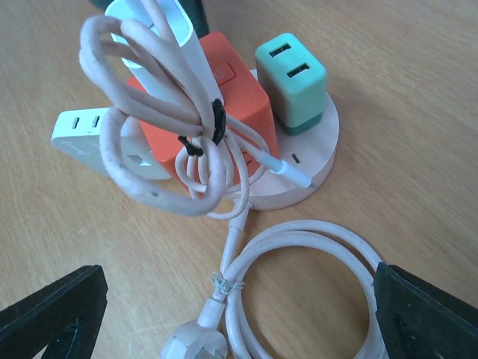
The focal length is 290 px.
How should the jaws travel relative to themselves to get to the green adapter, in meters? Right: 0.028 m, up: 0.053 m and forward: 0.096 m
